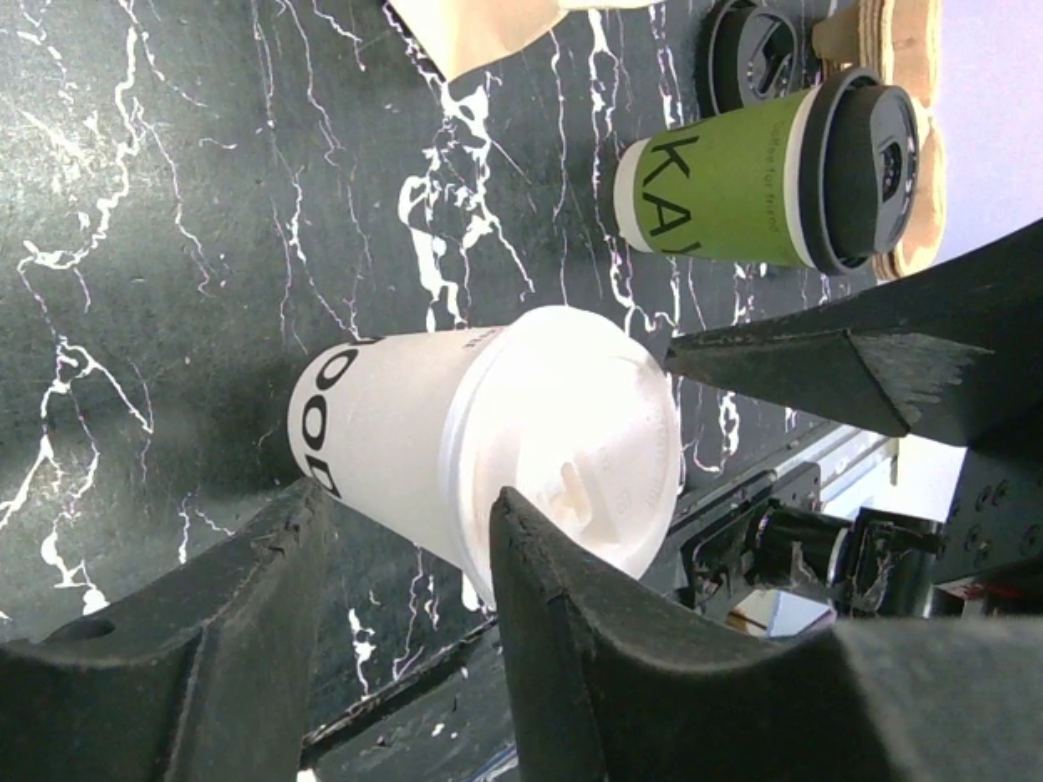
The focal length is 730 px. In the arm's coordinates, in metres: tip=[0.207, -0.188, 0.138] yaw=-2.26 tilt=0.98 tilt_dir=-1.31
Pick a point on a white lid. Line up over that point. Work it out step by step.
White lid: at (564, 421)
Going straight down, the gripper lands at: (165, 421)
Error right in the picture ~ 0.060 m
Error up in the picture ~ 0.008 m
Picture right, in the arm's axes = (cos(yaw), sin(yaw)) = (cos(-2.26), sin(-2.26)) = (-0.636, -0.772)
Picture up, in the arm's axes = (-sin(yaw), cos(yaw)) = (0.772, -0.636)
Move = error right * picture right + error up * picture up = 0.060 * (-0.636, -0.772) + 0.008 * (0.772, -0.636) = (-0.032, -0.051) m
Target = tip + move = (0.207, -0.188) + (-0.032, -0.051) = (0.175, -0.239) m
Distance to move = sqrt((-0.032)**2 + (-0.051)**2) = 0.060 m
Lined up before the move (within 0.02 m)? 0.060 >= 0.02, so no
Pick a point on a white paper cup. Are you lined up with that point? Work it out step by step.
White paper cup: at (442, 416)
Going straight down, the gripper lands at: (165, 421)
Error right in the picture ~ 0.034 m
Error up in the picture ~ 0.010 m
Picture right, in the arm's axes = (cos(yaw), sin(yaw)) = (cos(-2.26), sin(-2.26)) = (-0.636, -0.772)
Picture up, in the arm's axes = (-sin(yaw), cos(yaw)) = (0.772, -0.636)
Move = error right * picture right + error up * picture up = 0.034 * (-0.636, -0.772) + 0.010 * (0.772, -0.636) = (-0.014, -0.033) m
Target = tip + move = (0.207, -0.188) + (-0.014, -0.033) = (0.193, -0.221) m
Distance to move = sqrt((-0.014)**2 + (-0.033)**2) = 0.036 m
Lined up (within 0.02 m)? 0.036 >= 0.02, so no
